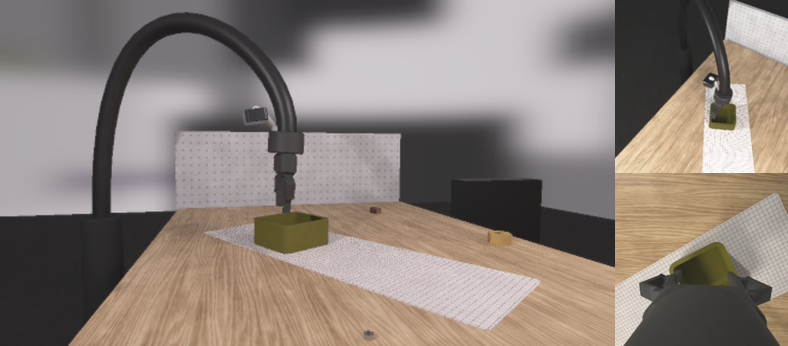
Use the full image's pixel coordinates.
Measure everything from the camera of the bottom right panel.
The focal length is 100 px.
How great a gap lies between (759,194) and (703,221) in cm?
12.4

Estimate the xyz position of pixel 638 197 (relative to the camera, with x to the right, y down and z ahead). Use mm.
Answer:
(-133, -131, 220)

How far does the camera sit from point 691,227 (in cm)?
22.4

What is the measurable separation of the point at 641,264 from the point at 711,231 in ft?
0.579

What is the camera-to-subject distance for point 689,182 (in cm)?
21.2

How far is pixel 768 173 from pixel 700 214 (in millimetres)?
153

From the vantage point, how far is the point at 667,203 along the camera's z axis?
0.719 feet

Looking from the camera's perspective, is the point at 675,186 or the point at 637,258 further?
the point at 637,258

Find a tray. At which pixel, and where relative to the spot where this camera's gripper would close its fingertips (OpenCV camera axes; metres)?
[705,266], offset (0.004, -0.009, 0.065)

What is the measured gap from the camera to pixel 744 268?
0.231 meters

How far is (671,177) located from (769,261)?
27.0cm

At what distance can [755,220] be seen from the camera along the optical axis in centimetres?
21.5

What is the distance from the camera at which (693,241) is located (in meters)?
0.227

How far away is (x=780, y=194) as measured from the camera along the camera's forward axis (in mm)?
208

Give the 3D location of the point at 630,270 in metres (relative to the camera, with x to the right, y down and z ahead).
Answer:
(-0.169, 0.026, 0.244)

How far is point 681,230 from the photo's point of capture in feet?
0.742
